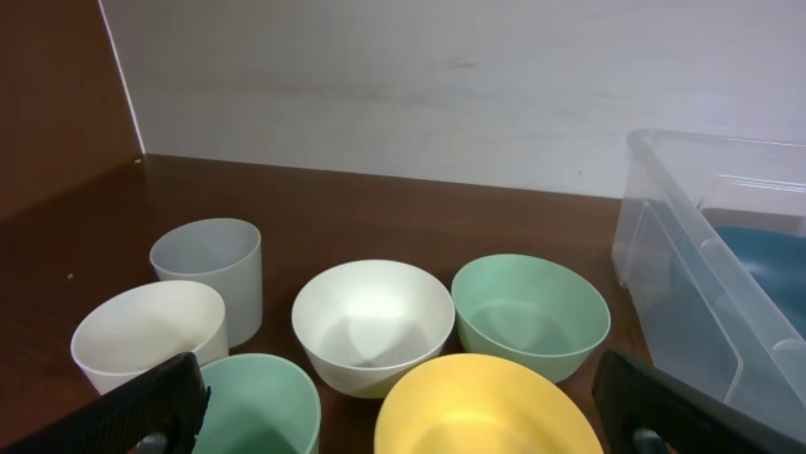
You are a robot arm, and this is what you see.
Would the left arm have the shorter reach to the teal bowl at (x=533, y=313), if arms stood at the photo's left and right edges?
no

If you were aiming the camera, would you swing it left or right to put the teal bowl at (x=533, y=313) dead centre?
right

